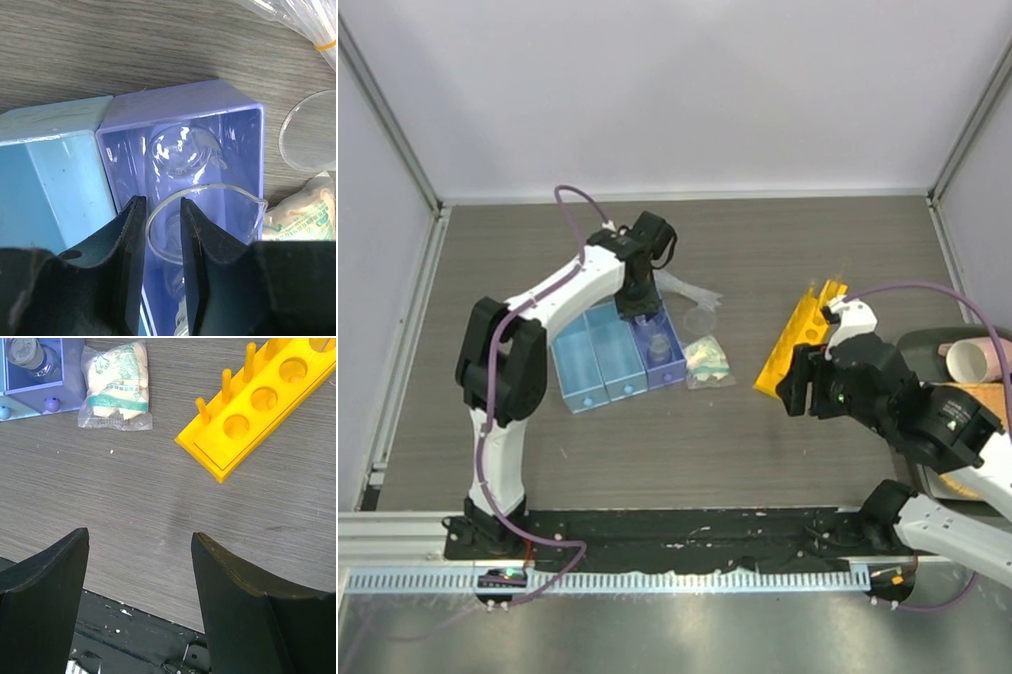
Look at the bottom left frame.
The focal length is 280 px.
**Relative to the hand, does the rack at (268, 405) fall on the left or right?**
right

**Looking at the gripper, is the packet at (117, 384) off to its left or its right?**
left

**How far does the arm still need to advance before the fingertips are even with the packet at (117, 384)?**
25 cm

**How far does the hand need to go straight ahead to be even with the rack at (268, 405)?**
14 cm

